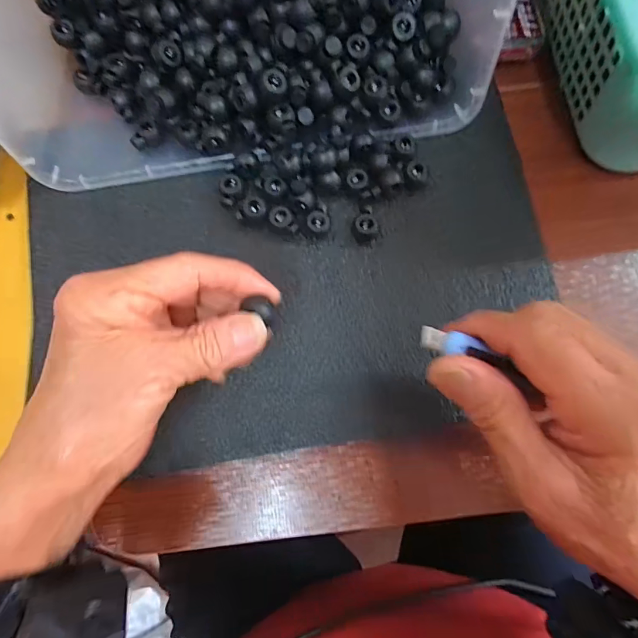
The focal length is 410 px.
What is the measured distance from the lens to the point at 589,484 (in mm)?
143

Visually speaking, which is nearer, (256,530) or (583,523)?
(583,523)

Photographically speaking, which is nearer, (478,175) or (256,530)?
(256,530)

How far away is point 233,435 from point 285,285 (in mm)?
100

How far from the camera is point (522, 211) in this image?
0.915ft

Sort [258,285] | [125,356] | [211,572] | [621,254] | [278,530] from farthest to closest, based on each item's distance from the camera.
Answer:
[211,572] > [621,254] > [278,530] > [258,285] > [125,356]

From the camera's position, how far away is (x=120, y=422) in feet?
0.510

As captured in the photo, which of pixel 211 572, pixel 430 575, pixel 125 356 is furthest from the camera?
pixel 211 572

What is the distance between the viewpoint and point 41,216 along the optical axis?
0.919ft

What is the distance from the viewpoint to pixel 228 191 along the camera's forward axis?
10.68 inches

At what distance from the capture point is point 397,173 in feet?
0.868

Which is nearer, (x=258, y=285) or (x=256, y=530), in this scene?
(x=258, y=285)

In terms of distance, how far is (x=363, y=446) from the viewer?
251 mm

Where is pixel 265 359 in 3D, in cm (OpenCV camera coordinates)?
(-3.4, 2.6, 25.8)

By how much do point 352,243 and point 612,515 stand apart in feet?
0.637

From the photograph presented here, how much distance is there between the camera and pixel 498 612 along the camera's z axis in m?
0.297

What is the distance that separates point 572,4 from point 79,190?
344 mm

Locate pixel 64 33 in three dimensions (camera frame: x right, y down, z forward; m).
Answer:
(-0.176, -0.197, 0.280)

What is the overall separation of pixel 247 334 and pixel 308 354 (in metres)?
0.082

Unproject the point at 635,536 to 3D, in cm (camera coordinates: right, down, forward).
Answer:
(11.4, 7.8, 14.6)

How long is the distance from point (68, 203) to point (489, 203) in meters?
0.289

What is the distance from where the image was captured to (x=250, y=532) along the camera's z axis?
0.249m

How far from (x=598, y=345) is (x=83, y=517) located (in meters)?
0.227
